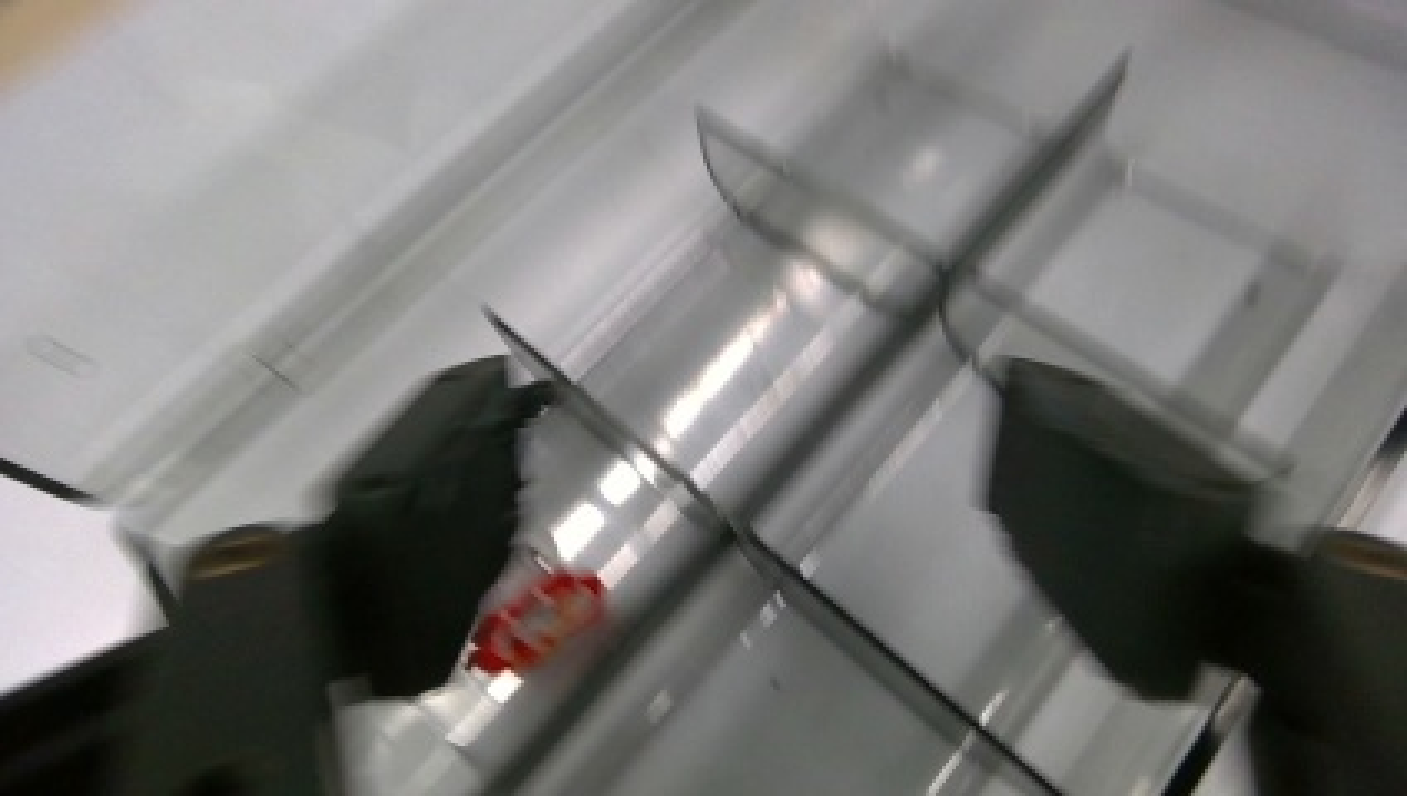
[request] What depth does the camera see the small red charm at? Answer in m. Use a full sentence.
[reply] The distance from the camera to the small red charm is 0.12 metres.
